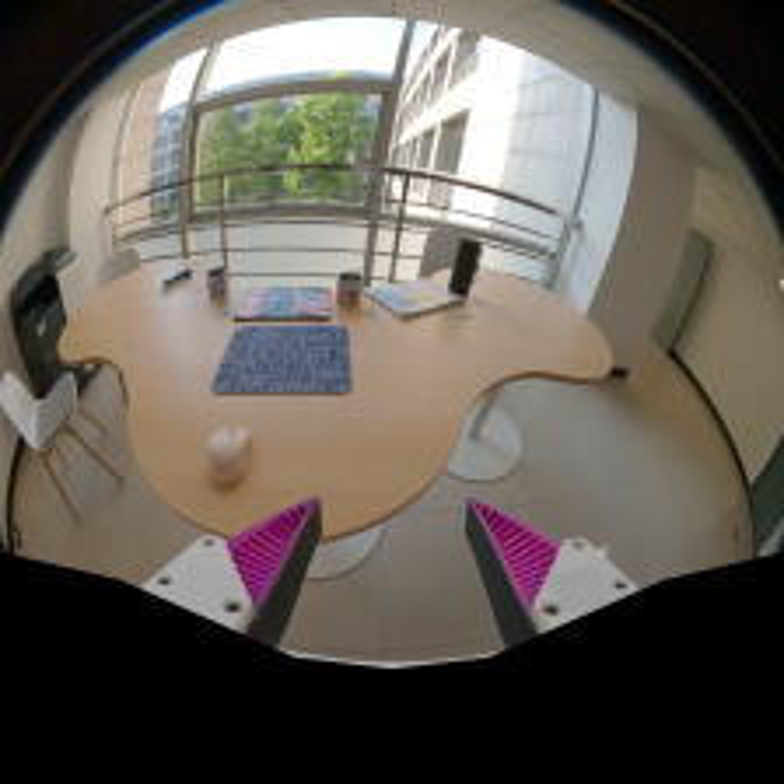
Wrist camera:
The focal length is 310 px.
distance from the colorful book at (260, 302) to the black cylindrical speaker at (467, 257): 701 millimetres.
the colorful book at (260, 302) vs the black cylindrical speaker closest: The colorful book.
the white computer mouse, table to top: 42 millimetres.
